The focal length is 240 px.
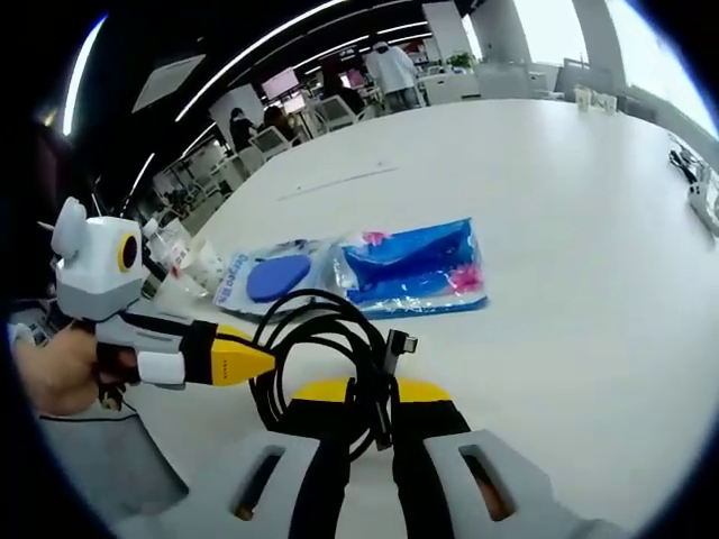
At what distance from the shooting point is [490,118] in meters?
0.478

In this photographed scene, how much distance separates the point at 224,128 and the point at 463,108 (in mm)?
5616

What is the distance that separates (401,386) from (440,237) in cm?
14.2

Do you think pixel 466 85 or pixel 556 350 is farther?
pixel 466 85

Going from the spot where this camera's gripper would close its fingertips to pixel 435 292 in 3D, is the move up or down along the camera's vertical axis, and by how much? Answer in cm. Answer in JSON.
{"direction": "up", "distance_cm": 3.9}

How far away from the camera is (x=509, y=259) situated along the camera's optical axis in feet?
0.654

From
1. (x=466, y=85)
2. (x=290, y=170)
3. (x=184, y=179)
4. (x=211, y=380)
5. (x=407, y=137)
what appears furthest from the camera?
(x=184, y=179)

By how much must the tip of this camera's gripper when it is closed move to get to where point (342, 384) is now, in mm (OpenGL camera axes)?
(-23, 8, 33)

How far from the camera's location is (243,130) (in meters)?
2.561

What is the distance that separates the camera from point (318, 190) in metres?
0.464

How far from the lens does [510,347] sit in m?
0.149

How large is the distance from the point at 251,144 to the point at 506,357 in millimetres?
3597

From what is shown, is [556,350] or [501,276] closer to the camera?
[556,350]

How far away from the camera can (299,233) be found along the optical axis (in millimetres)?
368

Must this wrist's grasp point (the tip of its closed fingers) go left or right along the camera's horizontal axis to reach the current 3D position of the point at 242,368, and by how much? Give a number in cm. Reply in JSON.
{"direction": "left", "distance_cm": 9.3}

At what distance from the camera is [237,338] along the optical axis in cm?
14.5

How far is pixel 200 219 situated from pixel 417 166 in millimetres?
4900

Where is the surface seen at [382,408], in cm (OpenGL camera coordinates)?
(0.6, -6.5, -10.2)

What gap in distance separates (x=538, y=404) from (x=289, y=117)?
10.715ft

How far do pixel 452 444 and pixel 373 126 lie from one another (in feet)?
2.936

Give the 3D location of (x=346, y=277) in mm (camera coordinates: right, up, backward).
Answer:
(-22, -3, -226)

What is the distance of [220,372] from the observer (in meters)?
0.117

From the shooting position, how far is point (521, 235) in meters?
0.211

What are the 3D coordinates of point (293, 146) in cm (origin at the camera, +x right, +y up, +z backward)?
(-93.4, 156.7, -250.2)

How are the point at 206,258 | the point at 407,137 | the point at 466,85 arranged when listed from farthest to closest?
the point at 466,85
the point at 407,137
the point at 206,258

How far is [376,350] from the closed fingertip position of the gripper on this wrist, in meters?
0.014
